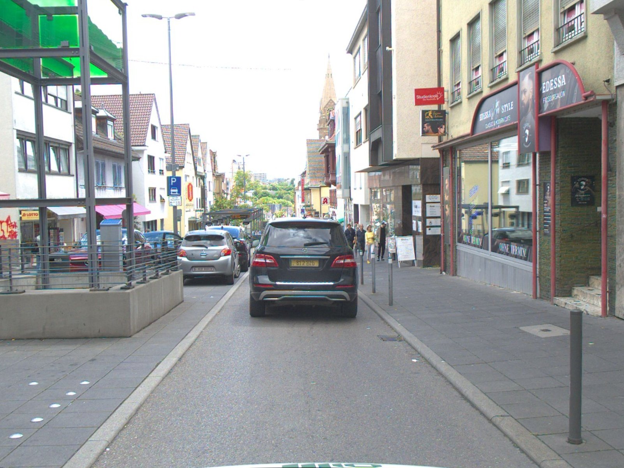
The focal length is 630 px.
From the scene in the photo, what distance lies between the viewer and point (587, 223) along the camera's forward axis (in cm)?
1109

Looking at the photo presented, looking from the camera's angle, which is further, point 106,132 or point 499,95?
point 106,132

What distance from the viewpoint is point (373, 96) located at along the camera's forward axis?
85.4 feet

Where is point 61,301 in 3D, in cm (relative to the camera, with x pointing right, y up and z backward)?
(-349, -90, -872)

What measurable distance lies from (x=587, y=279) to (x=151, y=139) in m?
48.7

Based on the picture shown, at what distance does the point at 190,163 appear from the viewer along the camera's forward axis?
78476mm

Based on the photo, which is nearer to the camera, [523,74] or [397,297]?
[523,74]

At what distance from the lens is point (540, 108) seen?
10.9m

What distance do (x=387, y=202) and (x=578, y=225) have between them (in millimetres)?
18174

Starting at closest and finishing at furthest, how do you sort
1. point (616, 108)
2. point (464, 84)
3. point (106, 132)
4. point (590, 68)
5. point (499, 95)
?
point (616, 108), point (590, 68), point (499, 95), point (464, 84), point (106, 132)

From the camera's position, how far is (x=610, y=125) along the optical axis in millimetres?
9215

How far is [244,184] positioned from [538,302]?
4924 centimetres

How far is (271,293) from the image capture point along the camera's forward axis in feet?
33.7

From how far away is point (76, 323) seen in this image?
8.72m

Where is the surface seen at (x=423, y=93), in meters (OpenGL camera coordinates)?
(3.19, 3.83, -18.02)

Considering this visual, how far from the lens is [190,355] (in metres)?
7.65

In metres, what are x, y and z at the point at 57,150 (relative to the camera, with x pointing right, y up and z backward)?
(-14.10, 4.42, -34.55)

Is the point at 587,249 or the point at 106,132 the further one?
the point at 106,132

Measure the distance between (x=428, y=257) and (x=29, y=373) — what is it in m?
17.1

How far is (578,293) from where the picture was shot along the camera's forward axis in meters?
11.0

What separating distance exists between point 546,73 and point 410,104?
1127 cm

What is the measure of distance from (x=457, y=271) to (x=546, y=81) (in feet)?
26.1

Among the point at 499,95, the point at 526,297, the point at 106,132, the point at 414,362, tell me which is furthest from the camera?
the point at 106,132
